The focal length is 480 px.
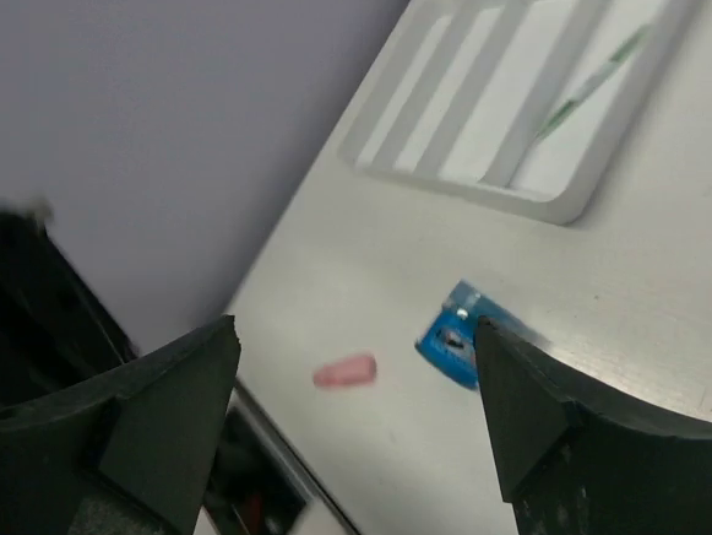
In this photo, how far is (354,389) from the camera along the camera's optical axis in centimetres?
51.0

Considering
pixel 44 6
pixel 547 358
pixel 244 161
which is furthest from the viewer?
pixel 244 161

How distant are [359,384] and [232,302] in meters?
0.368

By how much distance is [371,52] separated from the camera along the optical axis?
81.5 cm

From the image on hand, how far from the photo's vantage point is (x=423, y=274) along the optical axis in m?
0.510

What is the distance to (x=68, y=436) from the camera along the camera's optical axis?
0.068 metres

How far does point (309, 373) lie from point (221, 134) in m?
0.381

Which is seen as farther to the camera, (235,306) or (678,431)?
(235,306)

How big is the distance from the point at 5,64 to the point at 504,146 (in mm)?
560

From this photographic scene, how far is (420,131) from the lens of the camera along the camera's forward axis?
1.984ft

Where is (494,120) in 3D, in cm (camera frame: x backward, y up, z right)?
(-52.4, 16.2, 15.3)

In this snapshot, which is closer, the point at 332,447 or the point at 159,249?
the point at 332,447

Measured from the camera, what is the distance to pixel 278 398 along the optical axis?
588mm

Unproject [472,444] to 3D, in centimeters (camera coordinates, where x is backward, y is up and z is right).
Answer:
(-39.7, -14.8, 9.7)

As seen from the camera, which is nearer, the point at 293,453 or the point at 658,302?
the point at 658,302

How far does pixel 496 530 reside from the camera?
35.6cm

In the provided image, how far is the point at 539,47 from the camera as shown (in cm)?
52.2

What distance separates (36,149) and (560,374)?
26.72 inches

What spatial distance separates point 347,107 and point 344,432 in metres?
0.498

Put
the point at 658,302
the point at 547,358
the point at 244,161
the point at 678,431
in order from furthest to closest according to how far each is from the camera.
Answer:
the point at 244,161
the point at 658,302
the point at 547,358
the point at 678,431

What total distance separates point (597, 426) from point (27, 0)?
0.703m

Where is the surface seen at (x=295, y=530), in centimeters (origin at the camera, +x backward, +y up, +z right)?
(-48.0, -26.2, -6.0)

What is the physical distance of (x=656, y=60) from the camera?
1.354 ft
